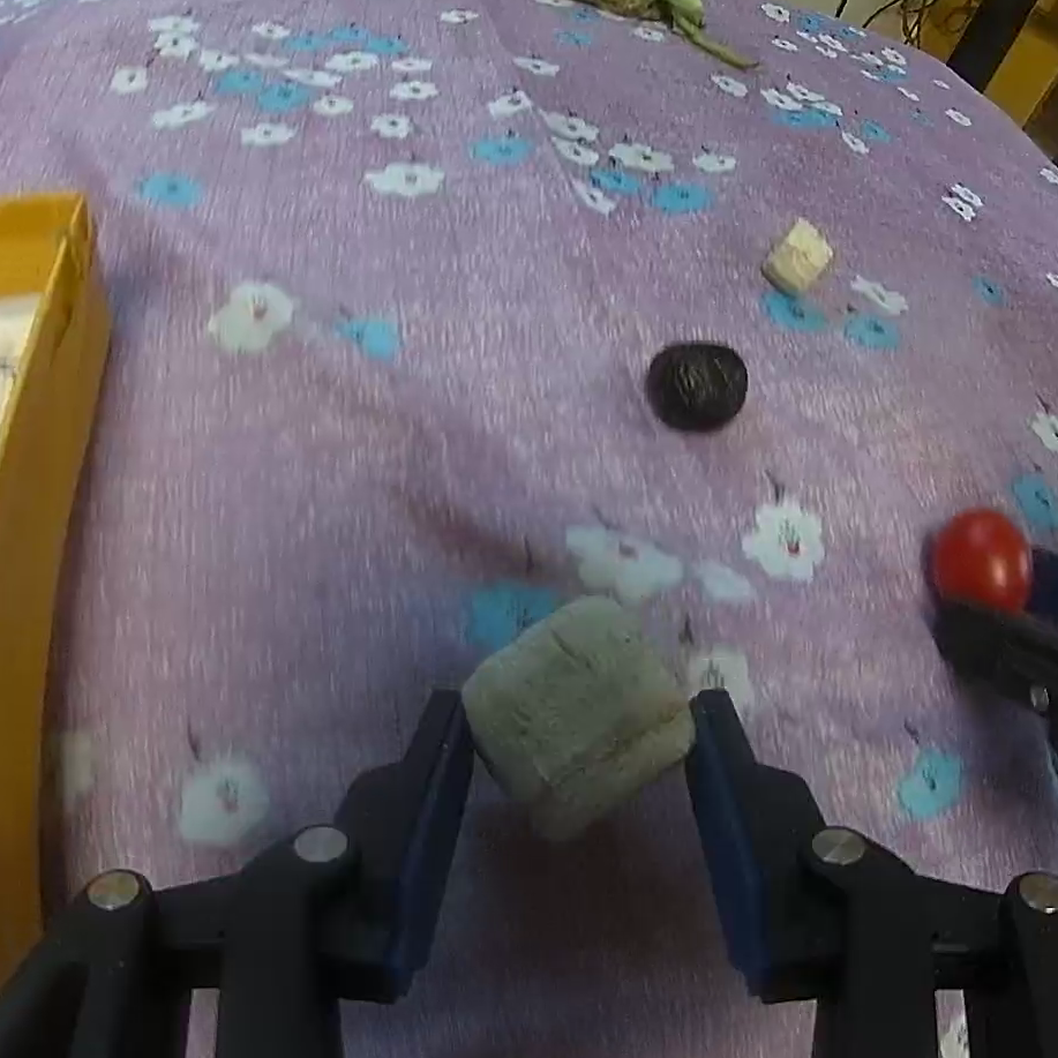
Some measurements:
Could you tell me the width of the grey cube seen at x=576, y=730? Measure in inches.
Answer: 1.3in
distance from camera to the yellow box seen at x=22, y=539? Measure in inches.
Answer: 4.1in
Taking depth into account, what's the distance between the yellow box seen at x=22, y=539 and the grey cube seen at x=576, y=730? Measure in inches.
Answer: 4.2in
